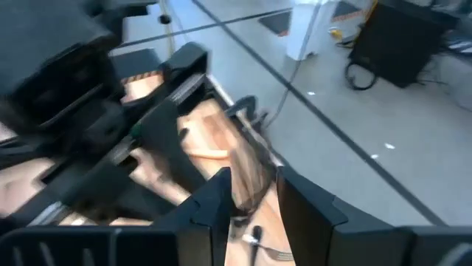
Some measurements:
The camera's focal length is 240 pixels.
Q1. what's the in-plane offset to the fork from the tool tip's line
No need to be exact.
A1. Right by 57 mm, then down by 303 mm.

